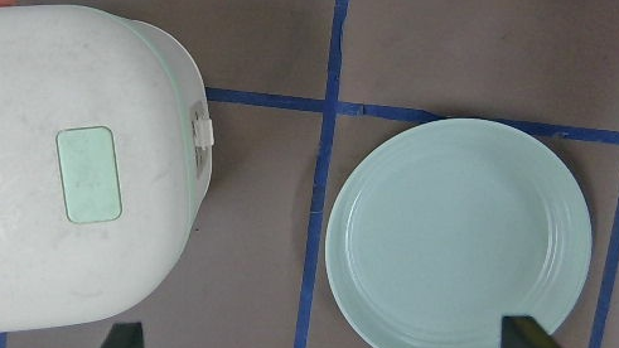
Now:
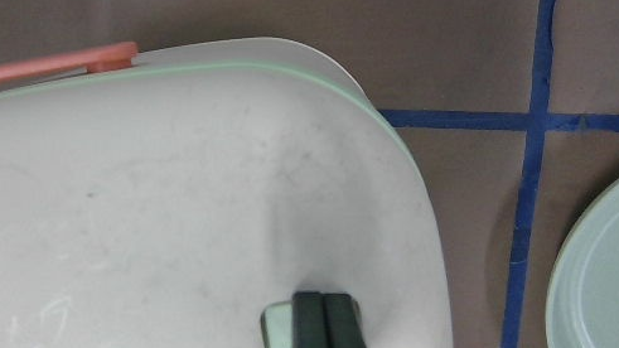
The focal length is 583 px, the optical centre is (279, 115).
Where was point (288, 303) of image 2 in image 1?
[72, 129]
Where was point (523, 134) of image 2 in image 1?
[321, 115]
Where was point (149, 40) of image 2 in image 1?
hidden
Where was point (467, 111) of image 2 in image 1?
[281, 95]
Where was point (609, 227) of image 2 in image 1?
[375, 186]
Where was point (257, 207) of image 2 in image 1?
[57, 76]
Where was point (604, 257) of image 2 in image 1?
[372, 209]
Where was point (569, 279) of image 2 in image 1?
[346, 223]
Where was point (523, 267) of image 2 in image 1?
[319, 217]
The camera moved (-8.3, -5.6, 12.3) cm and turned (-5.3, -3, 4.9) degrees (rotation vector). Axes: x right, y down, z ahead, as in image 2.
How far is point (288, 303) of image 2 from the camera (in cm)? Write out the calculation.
Same point in image 1: (72, 129)
Lens distortion: small
Without the rotation = (72, 129) rotated by (5.3, 3, -4.9) degrees = (105, 91)
Parallax in y = 91 - 303 = -212 px
Pixels from centre = 91 - 115 = -24 px
Depth = (focal length * move down - pixels from centre * move ahead) / parallax = (583 * (-5.6) - (-24) * 12.3) / (-212) = (-3264.8 - (-295.2)) / (-212) = -2969.6 / (-212) = 14.0 cm
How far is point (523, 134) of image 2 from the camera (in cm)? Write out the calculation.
Same point in image 1: (321, 115)
Lens distortion: small
Without the rotation = (321, 115) rotated by (5.3, 3, -4.9) degrees = (350, 56)
Parallax in x = 350 - 523 = -173 px
Pixels from centre = 350 - 279 = 71 px
Depth = (focal length * move right - pixels from centre * move ahead) / parallax = (583 * (-8.3) - 71 * 12.3) / (-173) = (-4838.9 - 873.3) / (-173) = -5712.2 / (-173) = 33.0 cm
